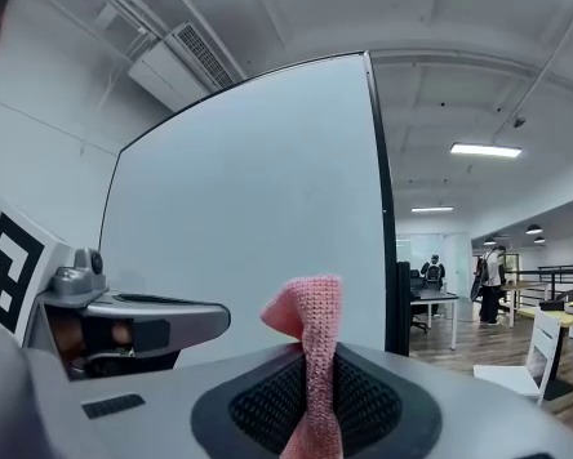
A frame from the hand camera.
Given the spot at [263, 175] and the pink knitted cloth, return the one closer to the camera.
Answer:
pink knitted cloth
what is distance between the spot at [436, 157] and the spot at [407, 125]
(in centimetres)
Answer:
128.4
